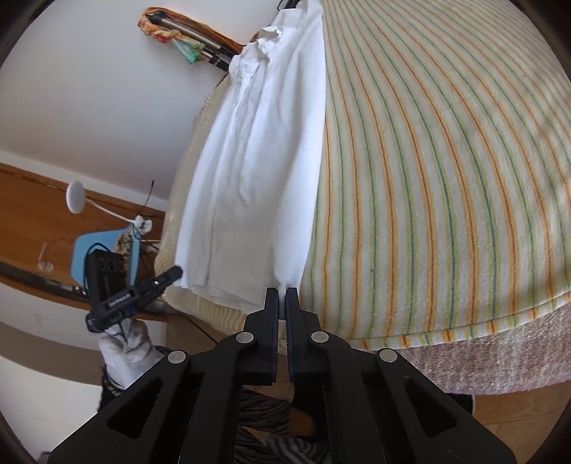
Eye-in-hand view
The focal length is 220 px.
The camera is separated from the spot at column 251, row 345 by three inches.
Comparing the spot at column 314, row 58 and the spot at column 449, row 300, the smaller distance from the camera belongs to the spot at column 449, row 300.
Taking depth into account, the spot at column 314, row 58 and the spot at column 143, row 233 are thirty-two inches apart.
